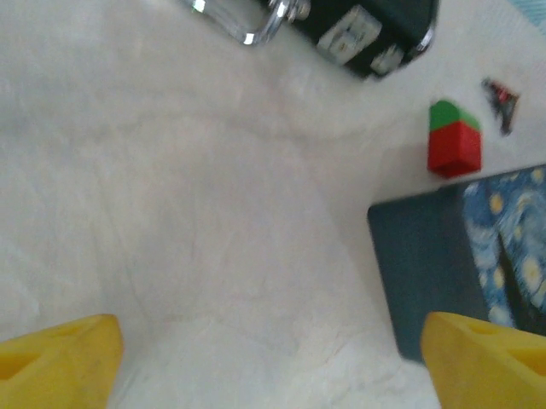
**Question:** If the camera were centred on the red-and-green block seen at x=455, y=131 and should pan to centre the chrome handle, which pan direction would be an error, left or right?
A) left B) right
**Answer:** B) right

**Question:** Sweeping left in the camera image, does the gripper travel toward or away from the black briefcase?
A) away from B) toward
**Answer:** A) away from

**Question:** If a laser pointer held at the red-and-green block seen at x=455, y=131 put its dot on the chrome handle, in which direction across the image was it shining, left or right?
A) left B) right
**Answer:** A) left

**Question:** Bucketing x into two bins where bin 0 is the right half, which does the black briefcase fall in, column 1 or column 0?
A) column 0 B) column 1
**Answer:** A) column 0

